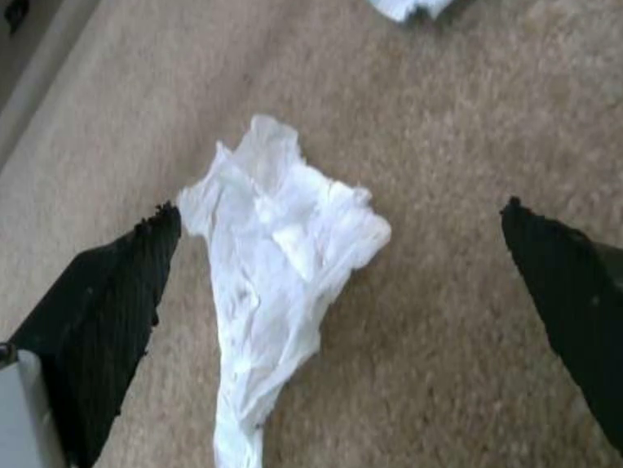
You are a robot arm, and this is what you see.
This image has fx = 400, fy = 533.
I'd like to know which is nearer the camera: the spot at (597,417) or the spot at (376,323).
The spot at (597,417).
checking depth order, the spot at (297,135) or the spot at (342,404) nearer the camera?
The spot at (342,404).
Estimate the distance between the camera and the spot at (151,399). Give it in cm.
About 21.0 cm.
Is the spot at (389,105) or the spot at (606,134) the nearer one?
The spot at (606,134).
